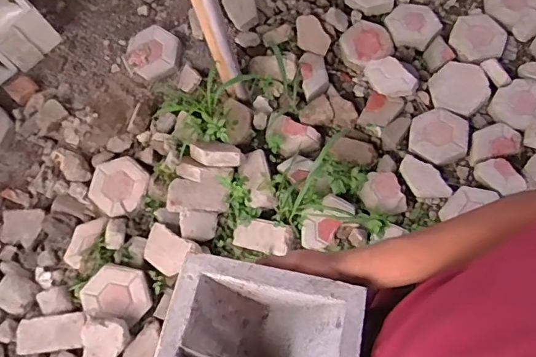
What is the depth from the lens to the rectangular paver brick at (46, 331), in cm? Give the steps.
Edges: (16, 338), (81, 329)
Physical span across the view ≈ 21.5 cm
Apparent span = sqrt((81 - 16)^2 + (338 - 329)^2) = 66 px
Focal length ≈ 470 px
Depth = focal length * physical span / apparent span = 470 * 21.5 / 66 = 153.1 cm
